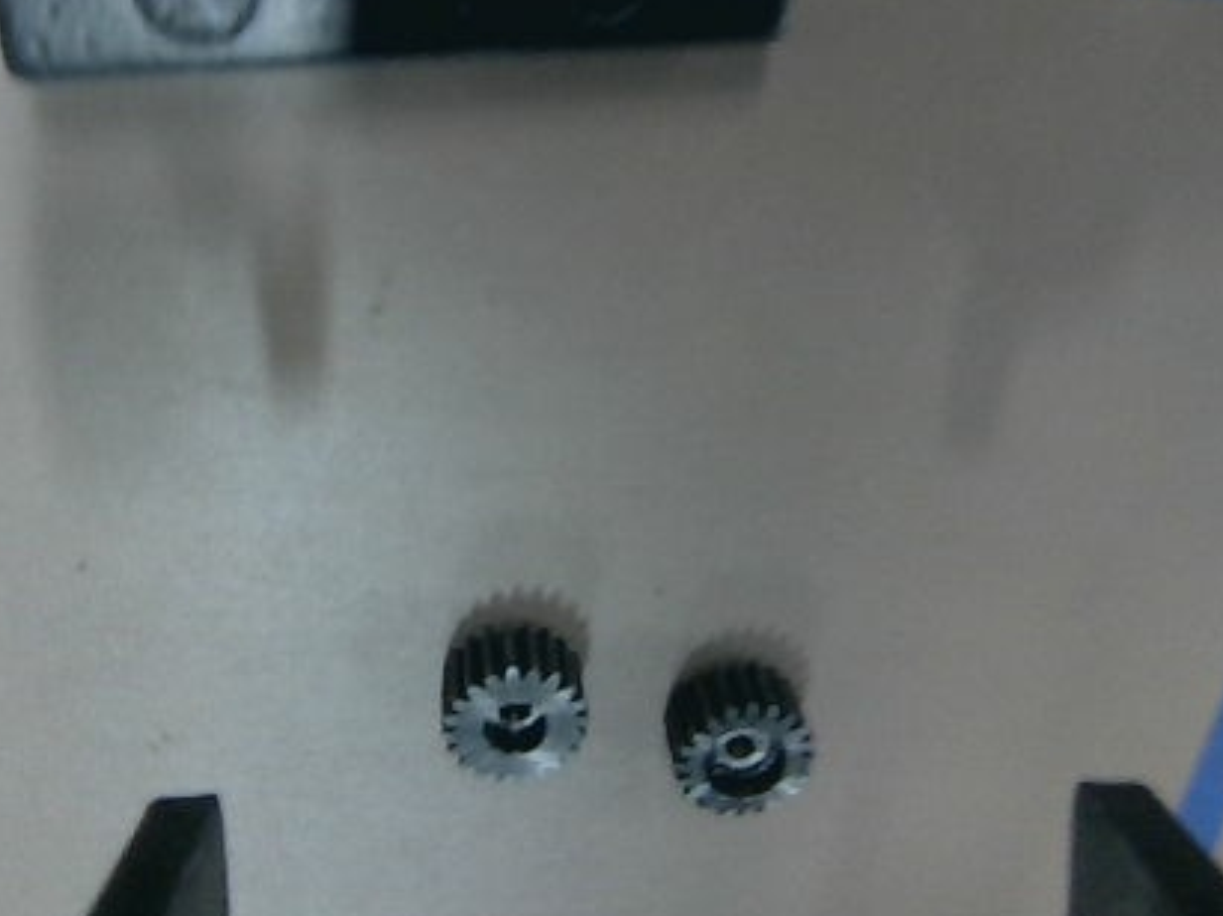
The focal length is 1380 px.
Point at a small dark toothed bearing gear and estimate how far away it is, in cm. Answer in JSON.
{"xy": [739, 733], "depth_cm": 21.0}
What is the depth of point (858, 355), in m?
0.191
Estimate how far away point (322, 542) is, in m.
0.196
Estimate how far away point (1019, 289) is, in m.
0.189
